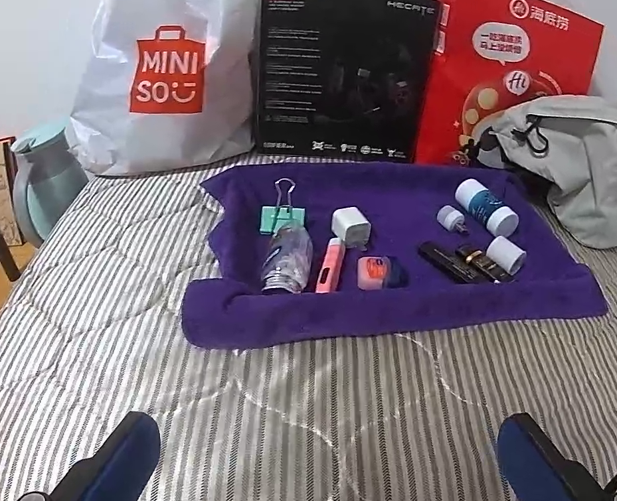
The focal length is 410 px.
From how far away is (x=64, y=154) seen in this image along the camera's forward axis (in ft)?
1.610

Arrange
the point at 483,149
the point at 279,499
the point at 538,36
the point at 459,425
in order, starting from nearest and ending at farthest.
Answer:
the point at 279,499 → the point at 459,425 → the point at 538,36 → the point at 483,149

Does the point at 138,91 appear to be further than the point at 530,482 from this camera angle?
Yes

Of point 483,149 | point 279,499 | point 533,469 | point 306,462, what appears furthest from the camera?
point 483,149

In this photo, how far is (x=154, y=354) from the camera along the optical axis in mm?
288

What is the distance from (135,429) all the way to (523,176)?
0.544 metres

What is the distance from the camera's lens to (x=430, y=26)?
42.4 centimetres

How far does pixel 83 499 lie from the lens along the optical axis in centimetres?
6.2

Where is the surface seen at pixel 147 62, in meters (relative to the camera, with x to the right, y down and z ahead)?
(-0.182, -0.216, 0.400)

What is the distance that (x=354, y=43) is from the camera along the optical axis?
0.445m

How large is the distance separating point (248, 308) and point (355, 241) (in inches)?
5.58

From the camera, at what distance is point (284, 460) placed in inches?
8.99

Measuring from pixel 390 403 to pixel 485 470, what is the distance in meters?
0.082

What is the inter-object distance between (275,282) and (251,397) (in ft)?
0.288

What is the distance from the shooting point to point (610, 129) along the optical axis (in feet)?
1.147

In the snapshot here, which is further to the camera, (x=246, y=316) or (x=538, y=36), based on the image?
(x=538, y=36)

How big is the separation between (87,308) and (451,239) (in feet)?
1.187

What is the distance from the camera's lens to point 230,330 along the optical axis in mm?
282

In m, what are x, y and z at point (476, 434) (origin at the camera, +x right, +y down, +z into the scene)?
(0.116, 0.125, 0.243)

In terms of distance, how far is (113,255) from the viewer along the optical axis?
381 mm

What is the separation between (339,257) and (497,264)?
0.515ft

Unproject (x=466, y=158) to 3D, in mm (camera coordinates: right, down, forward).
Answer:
(208, -127, 508)
